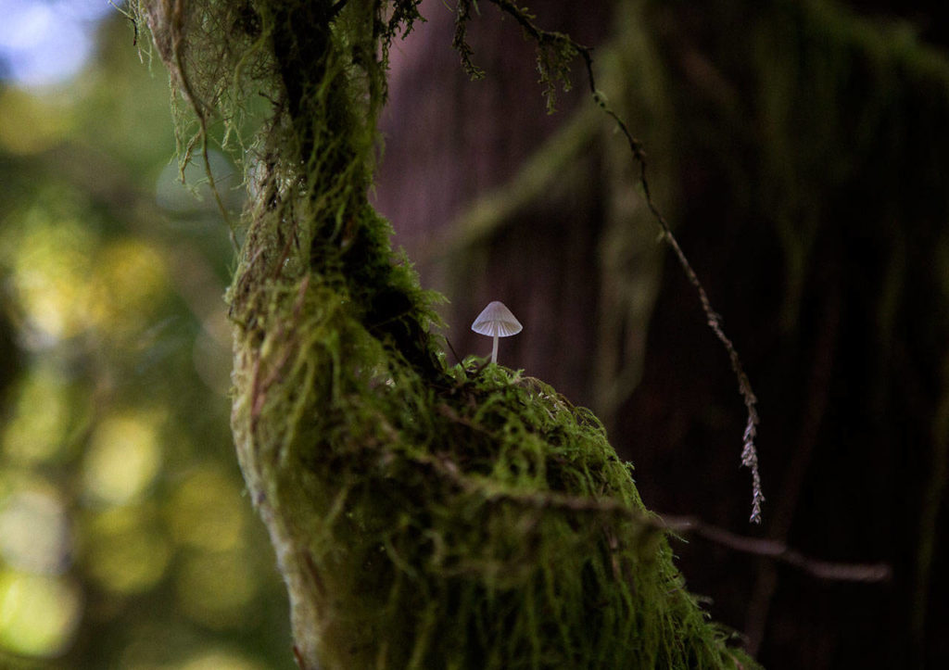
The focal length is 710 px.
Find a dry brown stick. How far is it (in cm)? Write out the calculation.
Location: (780, 552)
Opposite edges: (663, 520), (888, 579)
Apparent size = √((888 - 663)² + (579 - 520)²) = 233 px
Actual size ≈ 5.5 cm
Depth = focal length × actual size / apparent size = 710 × 5.5 / 233 = 16.8 cm
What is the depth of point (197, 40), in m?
0.241
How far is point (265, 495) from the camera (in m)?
0.193
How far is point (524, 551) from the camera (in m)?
0.181
